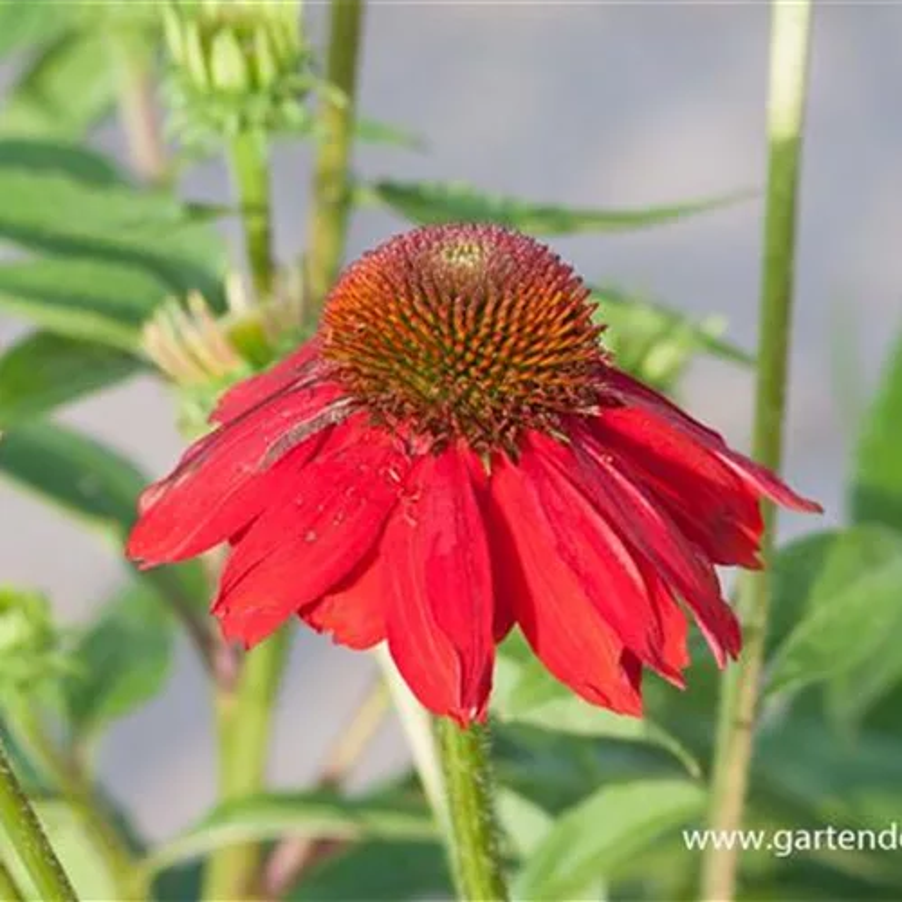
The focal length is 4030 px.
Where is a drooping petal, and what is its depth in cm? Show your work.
Location: (441, 589)
Edges: (437, 455), (455, 718)
Apparent span = √((455 − 437)² + (718 − 455)²) = 264 px
Actual span ≈ 2.9 cm
Depth = focal length × actual span / apparent span = 4030 × 2.9 / 264 = 44.3 cm
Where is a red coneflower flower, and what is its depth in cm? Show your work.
Location: (464, 486)
Edges: (204, 437), (816, 507)
Apparent span = √((816 − 204)² + (507 − 437)²) = 616 px
Actual span ≈ 6.9 cm
Depth = focal length × actual span / apparent span = 4030 × 6.9 / 616 = 45.1 cm
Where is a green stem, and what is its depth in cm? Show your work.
Location: (255, 206)
Edges: (246, 132), (264, 300)
Apparent span = √((264 − 246)² + (300 − 132)²) = 169 px
Actual span ≈ 2.5 cm
Depth = focal length × actual span / apparent span = 4030 × 2.5 / 169 = 59.6 cm
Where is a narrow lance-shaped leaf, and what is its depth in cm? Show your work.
Location: (520, 210)
Edges: (358, 199), (751, 195)
Apparent span = √((751 − 358)² + (199 − 195)²) = 393 px
Actual span ≈ 5.8 cm
Depth = focal length × actual span / apparent span = 4030 × 5.8 / 393 = 59.5 cm
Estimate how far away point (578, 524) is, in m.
0.444
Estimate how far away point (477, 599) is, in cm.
43.6
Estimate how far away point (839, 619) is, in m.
0.546
